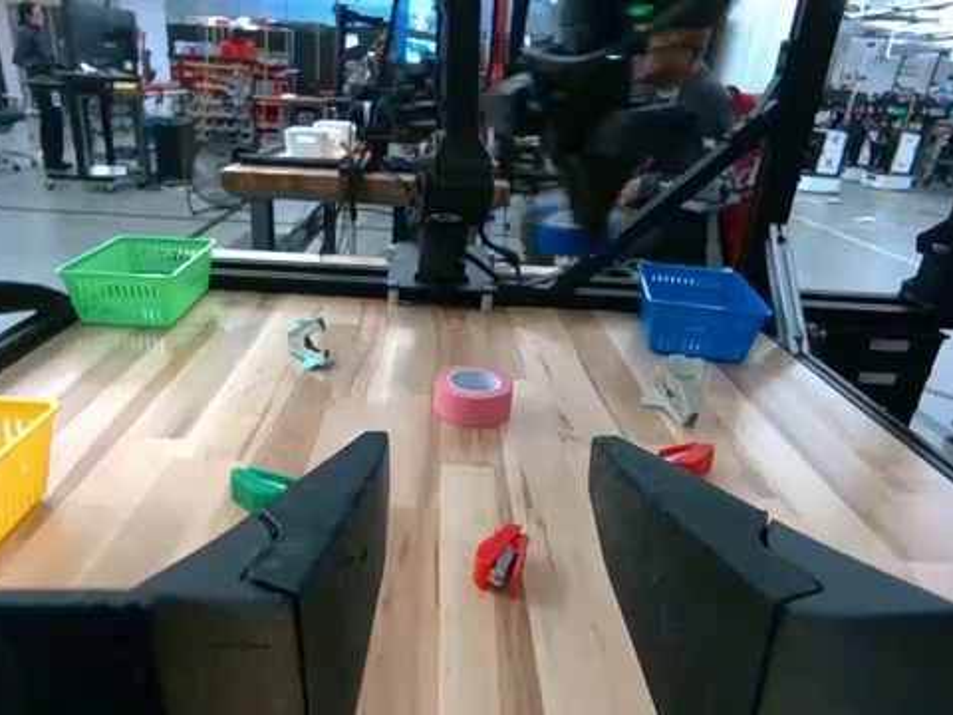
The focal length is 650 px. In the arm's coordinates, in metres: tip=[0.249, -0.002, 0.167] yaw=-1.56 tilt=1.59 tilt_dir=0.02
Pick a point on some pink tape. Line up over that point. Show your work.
Pink tape: pixel (473, 388)
Going straight down, the gripper lands: below the image
Offset right in the image ≈ 0.024 m
Offset up in the image ≈ 0.379 m
Image right, in the arm's axes = (cos(yaw), sin(yaw)) = (cos(-1.56), sin(-1.56)) = (0.011, -1.000)
Image up, in the arm's axes = (-sin(yaw), cos(yaw)) = (1.000, 0.011)
Move = offset right * image right + offset up * image up = 0.024 * (0.011, -1.000) + 0.379 * (1.000, 0.011) = (0.379, -0.020) m
Goal = tip + move = (0.249, -0.002) + (0.379, -0.020) = (0.628, -0.022) m
Length of the move = sqrt(0.379^2 + (-0.020)^2) = 0.380 m
Lined up to begin with (within 0.02 m)? 0.380 >= 0.02, so no
